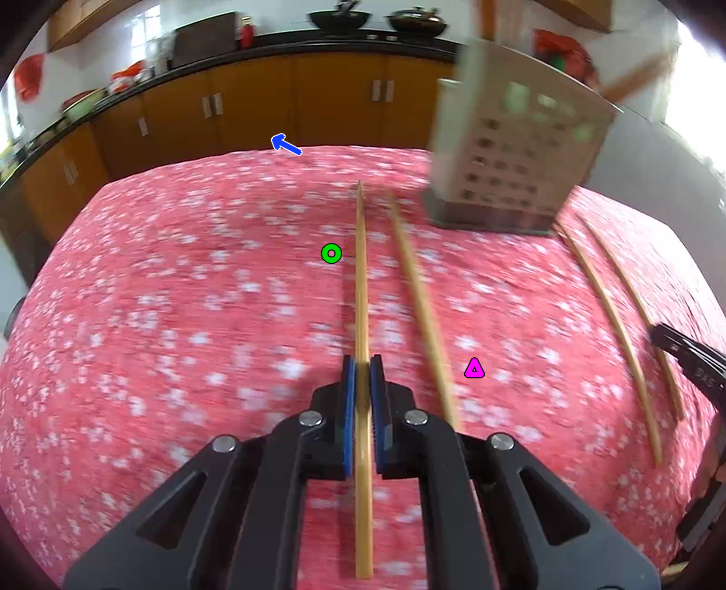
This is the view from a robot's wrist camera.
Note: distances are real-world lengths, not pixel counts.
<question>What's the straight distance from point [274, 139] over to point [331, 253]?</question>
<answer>Looks like 1.219 meters.</answer>
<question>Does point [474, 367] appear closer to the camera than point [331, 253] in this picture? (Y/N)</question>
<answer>Y</answer>
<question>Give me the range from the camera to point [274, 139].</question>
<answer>Somewhere near 1.098 meters.</answer>
